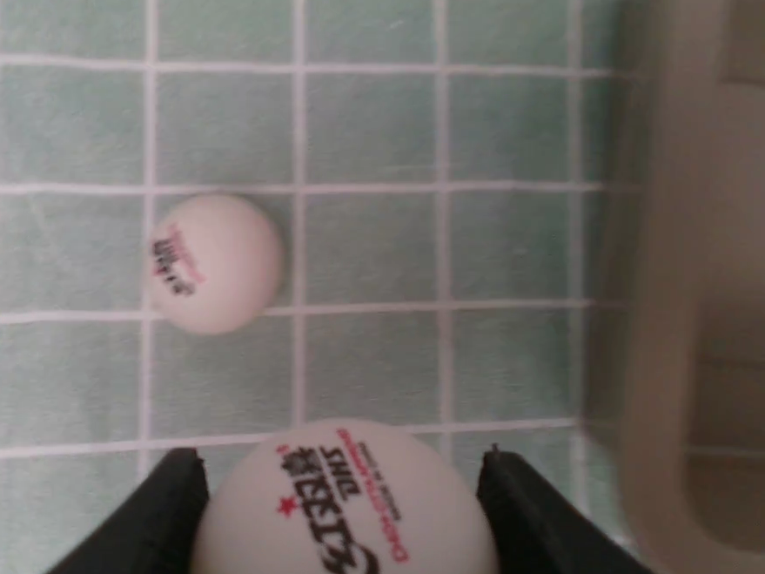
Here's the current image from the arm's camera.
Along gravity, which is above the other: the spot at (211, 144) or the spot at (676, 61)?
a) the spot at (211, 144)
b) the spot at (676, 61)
b
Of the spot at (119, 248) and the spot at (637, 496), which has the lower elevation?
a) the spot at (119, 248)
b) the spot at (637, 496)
a
